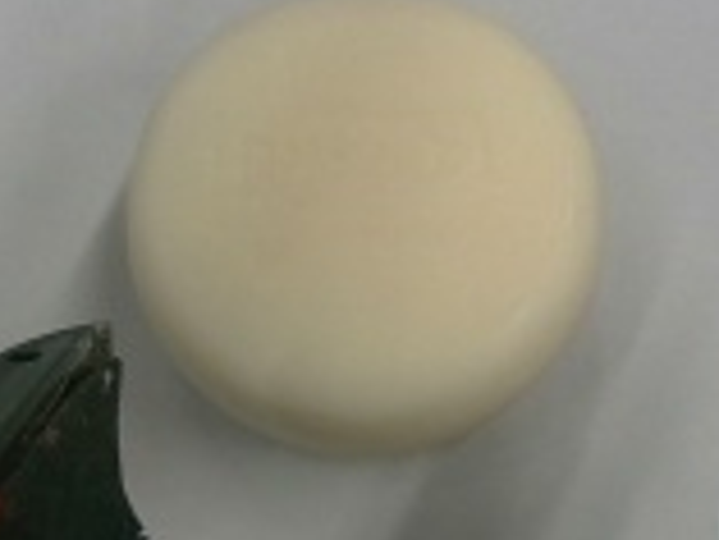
> How far away from the viewer does the point at column 75, row 318 sit?
(1) 0.168 metres
(2) 0.094 metres
1
> I'd like the distance from the camera to the point at column 125, row 523.
(1) 0.060 metres
(2) 0.095 metres
2
> From where the camera stands, is the point at column 57, row 377 or the point at column 629, row 432 closer?
(1) the point at column 57, row 377
(2) the point at column 629, row 432
1
